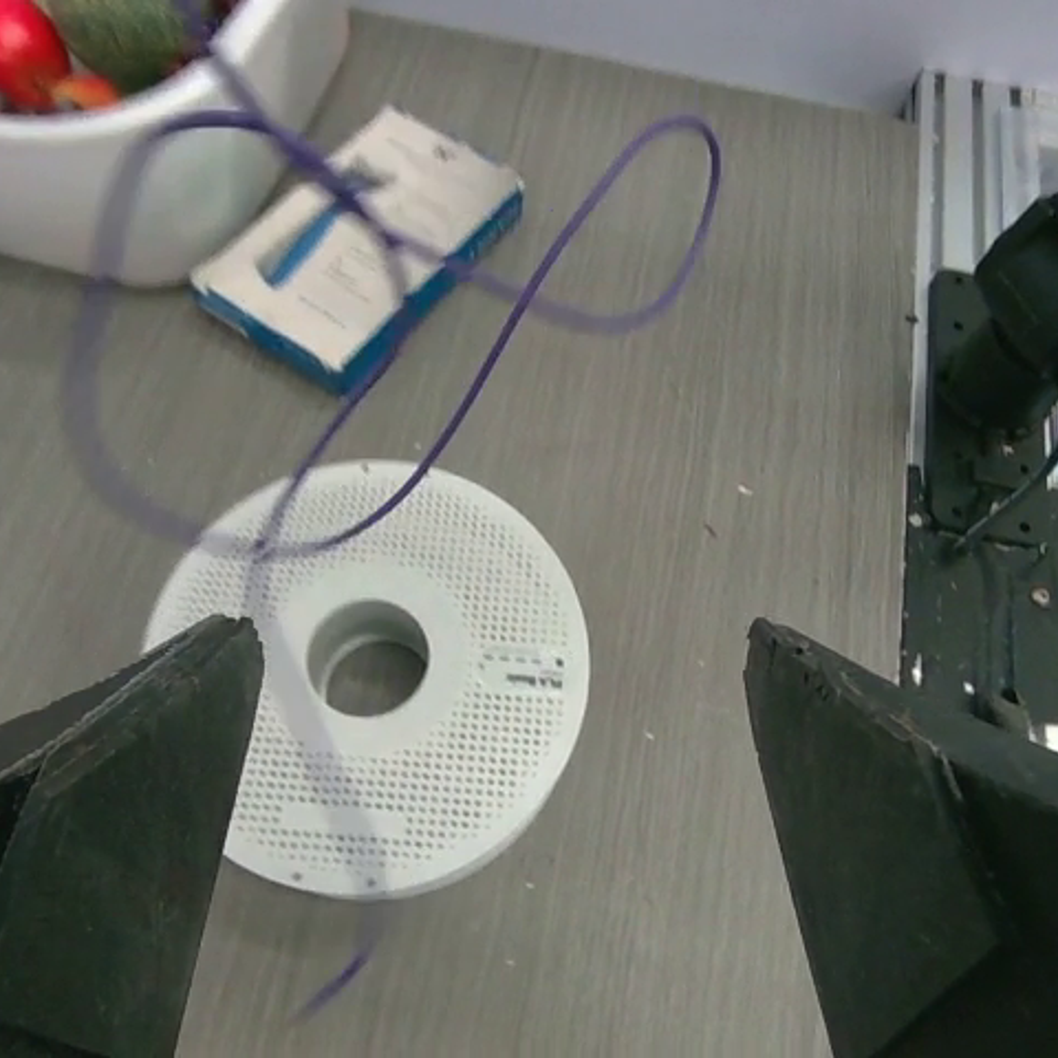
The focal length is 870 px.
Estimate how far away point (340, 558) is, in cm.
40.7
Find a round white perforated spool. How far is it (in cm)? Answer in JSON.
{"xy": [397, 803], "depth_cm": 36.1}
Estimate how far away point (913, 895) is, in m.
0.088
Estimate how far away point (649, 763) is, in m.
0.439
